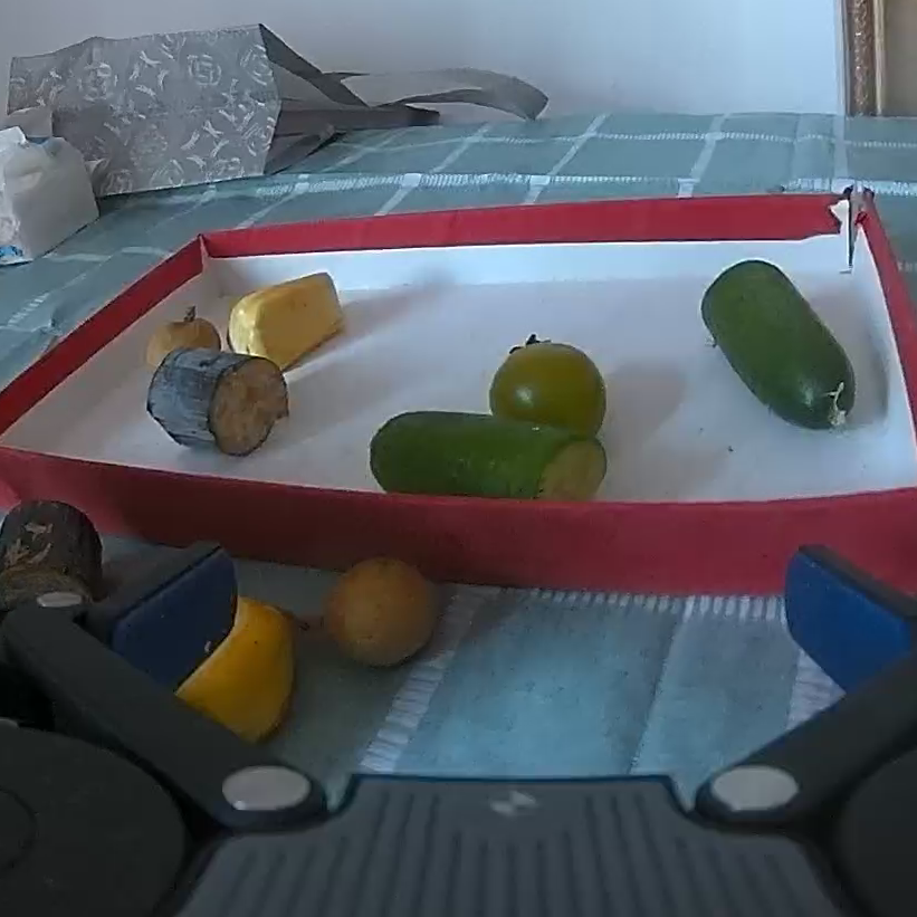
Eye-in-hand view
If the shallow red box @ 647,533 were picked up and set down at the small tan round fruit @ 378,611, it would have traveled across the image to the left.
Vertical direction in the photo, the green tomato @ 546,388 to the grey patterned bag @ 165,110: up.
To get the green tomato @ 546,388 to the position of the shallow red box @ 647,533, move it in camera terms 0.02 m right, 0.03 m down and 0.06 m back.
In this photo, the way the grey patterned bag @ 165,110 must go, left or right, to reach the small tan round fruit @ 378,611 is right.
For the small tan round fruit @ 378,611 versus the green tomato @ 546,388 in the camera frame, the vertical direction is down.
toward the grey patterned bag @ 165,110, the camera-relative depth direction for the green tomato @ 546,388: farther
